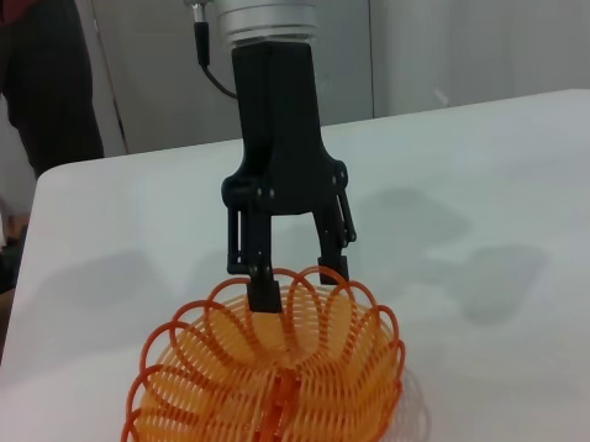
Q: For the spot at pixel (166, 251) and the spot at pixel (133, 29), whose distance to the camera is larger?
A) the spot at pixel (133, 29) B) the spot at pixel (166, 251)
A: A
Q: So how far is the spot at pixel (29, 294) from the spot at pixel (80, 219)?
A) 18.7 cm B) 10.9 cm C) 32.2 cm
A: B
Q: Okay, the spot at pixel (80, 219) versus the spot at pixel (29, 294): which one's closer to the camera?
A) the spot at pixel (80, 219) B) the spot at pixel (29, 294)
A: B
